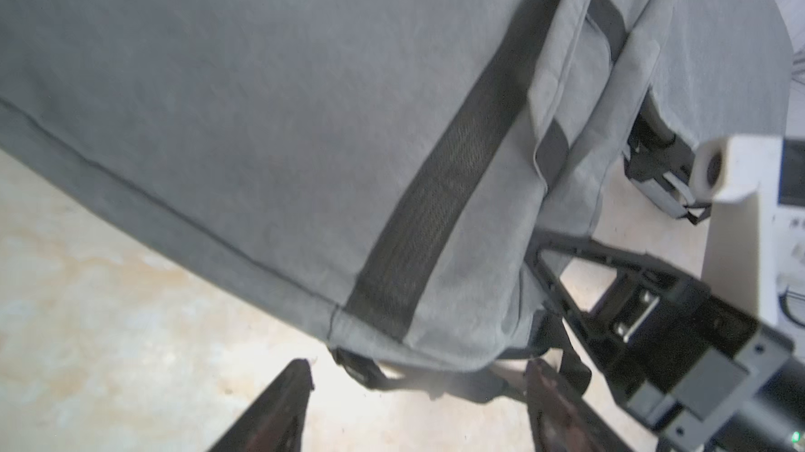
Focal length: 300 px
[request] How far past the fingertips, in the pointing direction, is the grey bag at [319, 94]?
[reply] 78 millimetres or so.
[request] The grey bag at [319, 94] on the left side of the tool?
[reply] yep
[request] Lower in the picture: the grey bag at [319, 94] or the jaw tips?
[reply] In the picture, the jaw tips appear lower than the grey bag at [319, 94].
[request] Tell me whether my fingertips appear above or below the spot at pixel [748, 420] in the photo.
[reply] In the photo, the fingertips are above the spot at pixel [748, 420].
